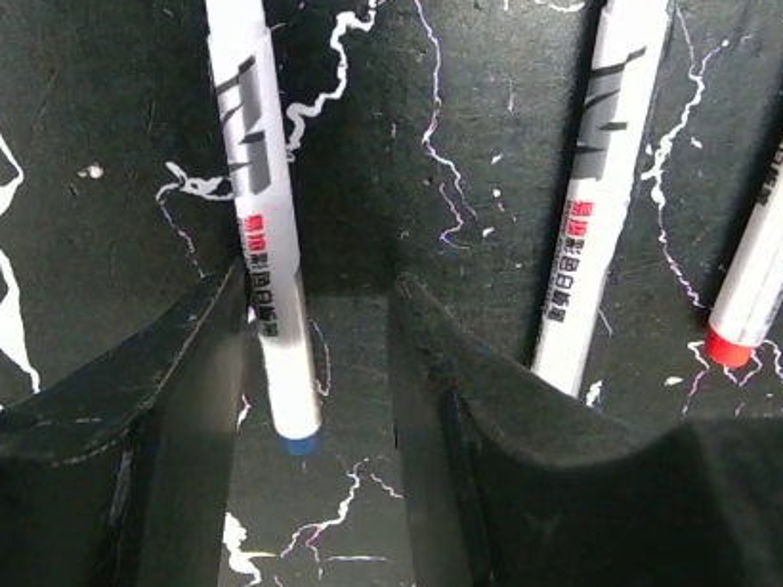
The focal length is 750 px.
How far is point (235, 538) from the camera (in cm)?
20.4
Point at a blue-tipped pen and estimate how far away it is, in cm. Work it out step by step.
Pixel: (239, 113)
Opposite edges: (219, 117), (282, 108)
Apparent size = sqrt((282 - 219)^2 + (117 - 108)^2) = 64 px
Physical size: about 1.0 cm
Depth = focal length * physical size / apparent size = 750 * 1.0 / 64 = 11.7 cm
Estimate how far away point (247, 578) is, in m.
0.216
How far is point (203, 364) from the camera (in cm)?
10.0
